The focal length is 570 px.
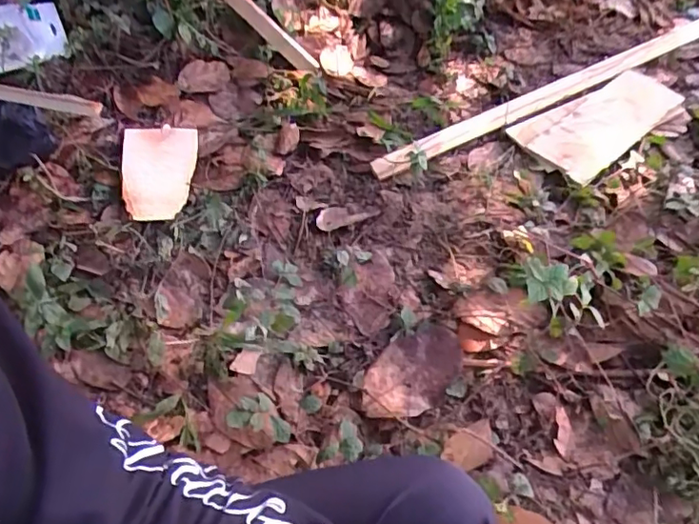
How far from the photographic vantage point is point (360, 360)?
0.734m

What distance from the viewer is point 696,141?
1007 mm

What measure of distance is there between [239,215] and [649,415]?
2.103 feet

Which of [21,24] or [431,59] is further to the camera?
[431,59]

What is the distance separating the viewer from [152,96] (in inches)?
39.89

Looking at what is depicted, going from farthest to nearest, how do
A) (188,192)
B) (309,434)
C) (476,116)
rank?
(476,116), (188,192), (309,434)

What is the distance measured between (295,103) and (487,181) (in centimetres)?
36.6

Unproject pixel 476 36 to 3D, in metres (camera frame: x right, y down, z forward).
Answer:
(0.256, -0.454, 1.145)

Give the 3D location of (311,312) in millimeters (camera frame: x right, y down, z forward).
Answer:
(-52, 70, 791)

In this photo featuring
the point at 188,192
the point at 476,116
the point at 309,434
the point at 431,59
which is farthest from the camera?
the point at 431,59

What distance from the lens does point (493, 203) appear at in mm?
915

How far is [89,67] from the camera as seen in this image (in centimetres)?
100.8

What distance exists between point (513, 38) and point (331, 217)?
63.0 cm

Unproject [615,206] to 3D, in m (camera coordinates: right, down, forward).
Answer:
(0.413, -0.086, 0.882)

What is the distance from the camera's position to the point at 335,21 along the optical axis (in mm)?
1179

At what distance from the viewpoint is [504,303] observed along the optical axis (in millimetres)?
769

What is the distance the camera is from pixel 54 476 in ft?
1.071

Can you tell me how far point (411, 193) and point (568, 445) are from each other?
447 millimetres

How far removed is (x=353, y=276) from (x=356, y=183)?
20.4cm

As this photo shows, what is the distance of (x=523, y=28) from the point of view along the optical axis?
123.1 cm

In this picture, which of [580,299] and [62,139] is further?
[62,139]

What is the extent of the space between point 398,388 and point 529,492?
193mm

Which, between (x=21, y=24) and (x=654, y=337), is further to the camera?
(x=21, y=24)
